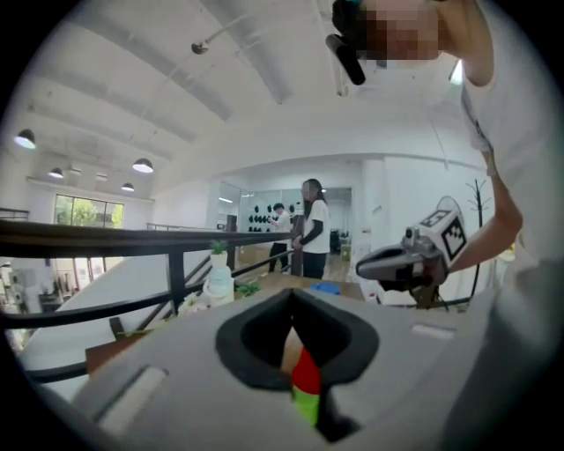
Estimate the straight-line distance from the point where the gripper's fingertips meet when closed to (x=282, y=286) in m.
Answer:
0.665

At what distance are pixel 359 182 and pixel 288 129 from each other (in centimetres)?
231.4

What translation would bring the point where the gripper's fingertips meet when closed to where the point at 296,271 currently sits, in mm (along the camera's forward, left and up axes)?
(1611, -104, -589)

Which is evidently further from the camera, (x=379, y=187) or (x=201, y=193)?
(x=201, y=193)

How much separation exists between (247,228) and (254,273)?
1.996m

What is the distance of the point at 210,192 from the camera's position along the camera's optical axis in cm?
303.2

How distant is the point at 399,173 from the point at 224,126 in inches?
152.03

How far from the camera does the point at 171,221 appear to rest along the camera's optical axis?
3475 mm

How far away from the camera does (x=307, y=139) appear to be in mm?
1923

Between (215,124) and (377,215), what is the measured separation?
14.061ft

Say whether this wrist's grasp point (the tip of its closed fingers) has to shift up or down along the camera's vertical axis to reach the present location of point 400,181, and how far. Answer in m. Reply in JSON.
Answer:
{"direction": "up", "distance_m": 0.614}

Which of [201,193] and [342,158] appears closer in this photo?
[342,158]

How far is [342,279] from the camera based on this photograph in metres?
2.749

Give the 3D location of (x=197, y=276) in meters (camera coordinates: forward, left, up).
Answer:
(1.797, 1.430, -0.831)

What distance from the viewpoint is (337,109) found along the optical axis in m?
1.783

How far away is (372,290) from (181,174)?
17.282 ft

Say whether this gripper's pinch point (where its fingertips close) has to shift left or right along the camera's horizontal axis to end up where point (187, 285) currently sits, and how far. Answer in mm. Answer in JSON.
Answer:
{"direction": "left", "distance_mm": 413}

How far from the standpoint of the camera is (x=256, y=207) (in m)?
4.493

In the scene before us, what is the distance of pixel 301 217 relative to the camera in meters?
1.975

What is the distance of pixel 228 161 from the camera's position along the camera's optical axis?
253.7 centimetres

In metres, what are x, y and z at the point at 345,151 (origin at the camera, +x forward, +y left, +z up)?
(1.692, -0.815, 1.048)

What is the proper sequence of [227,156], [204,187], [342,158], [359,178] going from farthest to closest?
[359,178] → [204,187] → [227,156] → [342,158]

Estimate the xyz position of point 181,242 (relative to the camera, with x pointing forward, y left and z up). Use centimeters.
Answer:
(40.1, 38.4, -6.8)

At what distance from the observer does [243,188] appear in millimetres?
4213

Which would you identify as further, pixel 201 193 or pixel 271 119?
pixel 201 193

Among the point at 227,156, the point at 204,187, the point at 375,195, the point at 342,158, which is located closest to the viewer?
the point at 342,158

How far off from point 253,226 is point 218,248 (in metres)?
4.202
